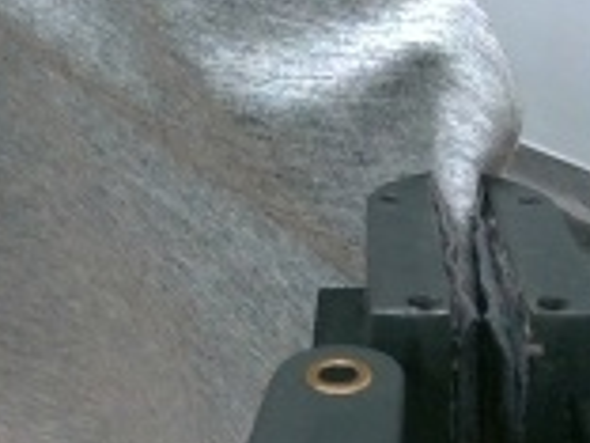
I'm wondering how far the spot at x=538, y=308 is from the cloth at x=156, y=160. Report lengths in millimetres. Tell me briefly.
Between the cloth at x=156, y=160 and the spot at x=538, y=308, the distance is 103 mm.
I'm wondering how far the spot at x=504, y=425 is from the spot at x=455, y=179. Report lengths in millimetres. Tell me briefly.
Between the spot at x=455, y=179 and the spot at x=504, y=425, the distance is 39 mm.
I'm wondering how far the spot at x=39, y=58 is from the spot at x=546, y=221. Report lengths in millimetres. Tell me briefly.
Between the spot at x=546, y=221 and the spot at x=39, y=58, the distance is 121 mm.
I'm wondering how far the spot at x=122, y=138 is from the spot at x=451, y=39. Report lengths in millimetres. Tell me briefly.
Between the spot at x=451, y=39 and the spot at x=122, y=138, the distance is 75 mm.
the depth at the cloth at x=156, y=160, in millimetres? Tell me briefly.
In this image, the depth of the cloth at x=156, y=160 is roughly 164 mm.
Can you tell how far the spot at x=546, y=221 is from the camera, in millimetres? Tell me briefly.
Along the camera's viewing axis, the spot at x=546, y=221 is 93 mm out.
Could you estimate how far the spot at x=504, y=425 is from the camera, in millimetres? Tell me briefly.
In camera coordinates, the spot at x=504, y=425 has a depth of 81 mm.
